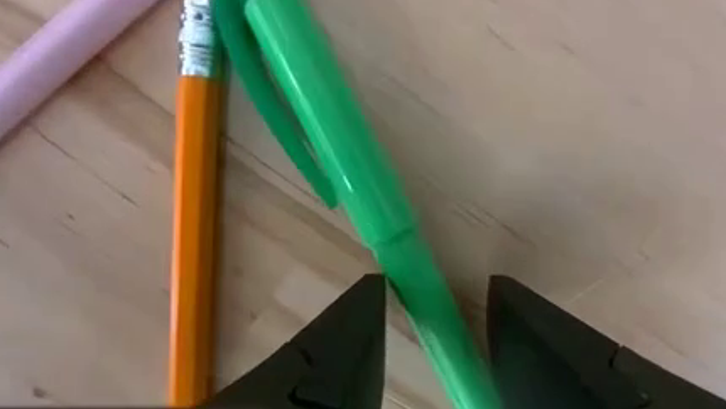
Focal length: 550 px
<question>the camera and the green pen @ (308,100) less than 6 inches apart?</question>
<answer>Yes</answer>
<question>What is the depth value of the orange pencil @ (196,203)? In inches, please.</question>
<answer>Its depth is about 4.4 inches.</answer>
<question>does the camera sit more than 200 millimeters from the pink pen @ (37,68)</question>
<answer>No</answer>
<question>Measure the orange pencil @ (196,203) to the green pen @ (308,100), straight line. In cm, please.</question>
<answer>That's roughly 3.1 centimeters.</answer>
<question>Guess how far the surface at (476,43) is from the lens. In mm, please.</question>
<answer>The surface at (476,43) sits about 109 millimeters away.</answer>
